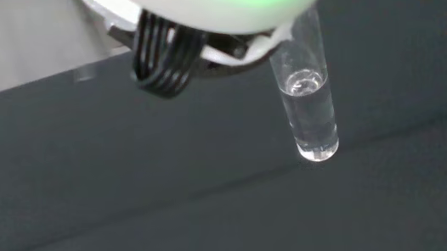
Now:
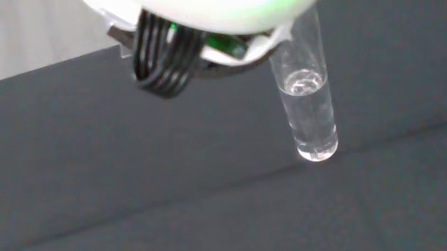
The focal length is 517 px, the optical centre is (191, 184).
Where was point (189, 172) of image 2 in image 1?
[152, 185]
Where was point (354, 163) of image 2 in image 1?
[306, 171]
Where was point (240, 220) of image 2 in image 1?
[201, 229]
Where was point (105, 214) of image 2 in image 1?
[72, 228]
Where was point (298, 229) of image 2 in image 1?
[254, 235]
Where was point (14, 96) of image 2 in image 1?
out of view
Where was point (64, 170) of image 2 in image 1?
[32, 186]
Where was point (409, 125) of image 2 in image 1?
[356, 135]
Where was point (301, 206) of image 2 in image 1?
[257, 213]
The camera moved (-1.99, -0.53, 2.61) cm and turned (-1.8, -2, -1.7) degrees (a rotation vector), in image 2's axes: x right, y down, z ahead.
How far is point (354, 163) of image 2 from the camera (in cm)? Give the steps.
Match in image 1: (306, 171)
Lens distortion: small
With the camera's turn undone = (306, 171) rotated by (1.8, 2, 1.7) degrees = (326, 158)
Disparity in x = 326 - 354 = -28 px
Pixels from centre = 326 - 191 = 135 px
Depth = (focal length * move right - pixels from centre * move ahead) / disparity = (517 * (-1.99) - 135 * 2.61) / (-28) = (-1028.83 - 352.35) / (-28) = -1381.18 / (-28) = 49.3 cm
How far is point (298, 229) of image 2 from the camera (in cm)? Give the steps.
Match in image 1: (254, 235)
Lens distortion: small
With the camera's turn undone = (254, 235) rotated by (1.8, 2, 1.7) degrees = (271, 221)
Disparity in x = 271 - 298 = -27 px
Pixels from centre = 271 - 191 = 80 px
Depth = (focal length * move right - pixels from centre * move ahead) / disparity = (517 * (-1.99) - 80 * 2.61) / (-27) = (-1028.83 - 208.8) / (-27) = -1237.63 / (-27) = 45.8 cm
